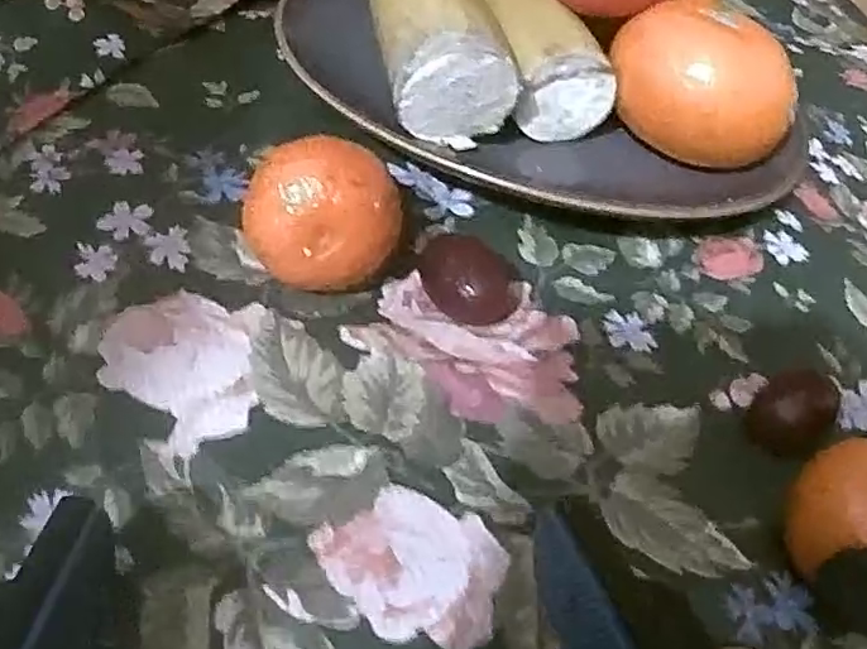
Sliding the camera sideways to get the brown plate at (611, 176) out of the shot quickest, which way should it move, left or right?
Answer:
left
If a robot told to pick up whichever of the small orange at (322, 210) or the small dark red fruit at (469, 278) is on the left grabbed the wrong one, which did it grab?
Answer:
the small dark red fruit
